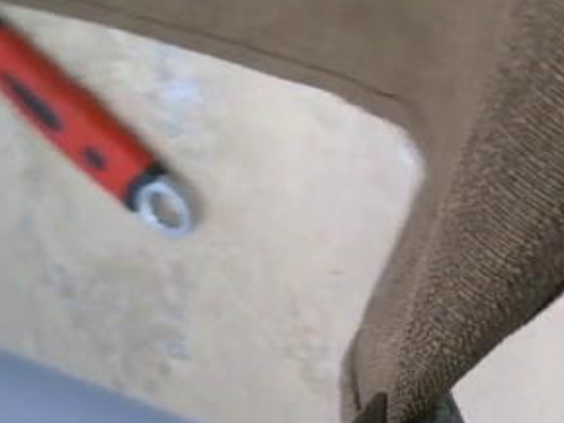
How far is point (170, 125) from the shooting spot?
1.367 ft

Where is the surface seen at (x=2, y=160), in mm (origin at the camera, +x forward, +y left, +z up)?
(498, 147, 26)

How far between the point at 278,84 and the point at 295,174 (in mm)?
42

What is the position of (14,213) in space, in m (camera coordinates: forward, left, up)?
(0.517, 0.147, -0.002)

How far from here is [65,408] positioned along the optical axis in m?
0.614

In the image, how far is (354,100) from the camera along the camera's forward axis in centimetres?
35.2

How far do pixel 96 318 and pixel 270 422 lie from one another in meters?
0.122

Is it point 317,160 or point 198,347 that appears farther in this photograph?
point 198,347

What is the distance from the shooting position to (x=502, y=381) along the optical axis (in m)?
0.379

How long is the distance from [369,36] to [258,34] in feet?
0.173

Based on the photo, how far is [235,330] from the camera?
465 millimetres

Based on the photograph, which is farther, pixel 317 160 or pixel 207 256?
pixel 207 256

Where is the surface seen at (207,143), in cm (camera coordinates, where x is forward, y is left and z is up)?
(40.9, 3.2, 3.1)

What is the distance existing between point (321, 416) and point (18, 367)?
0.277m

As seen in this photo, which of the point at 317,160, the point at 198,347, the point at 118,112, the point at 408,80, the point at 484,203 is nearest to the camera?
the point at 484,203

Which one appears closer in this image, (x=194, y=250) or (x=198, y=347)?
(x=194, y=250)

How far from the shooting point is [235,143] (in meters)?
0.400

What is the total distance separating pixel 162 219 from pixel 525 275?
326mm

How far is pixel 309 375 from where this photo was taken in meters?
0.449

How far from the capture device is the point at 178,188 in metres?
0.424

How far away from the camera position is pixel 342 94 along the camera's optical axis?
1.163 ft

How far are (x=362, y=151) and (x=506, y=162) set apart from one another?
0.240 m

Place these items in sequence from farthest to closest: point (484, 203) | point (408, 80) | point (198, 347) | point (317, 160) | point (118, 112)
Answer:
point (198, 347) > point (118, 112) > point (317, 160) > point (408, 80) > point (484, 203)
